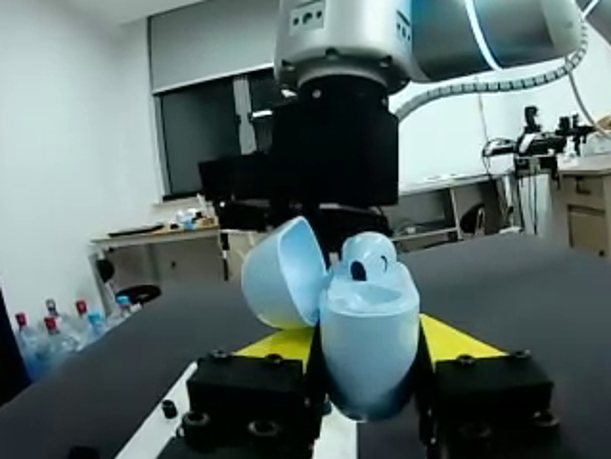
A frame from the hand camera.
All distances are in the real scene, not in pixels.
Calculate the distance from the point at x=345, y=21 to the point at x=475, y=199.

2.45 m

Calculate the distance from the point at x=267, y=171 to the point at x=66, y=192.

2.54 m

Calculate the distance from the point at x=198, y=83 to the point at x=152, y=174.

0.80 m

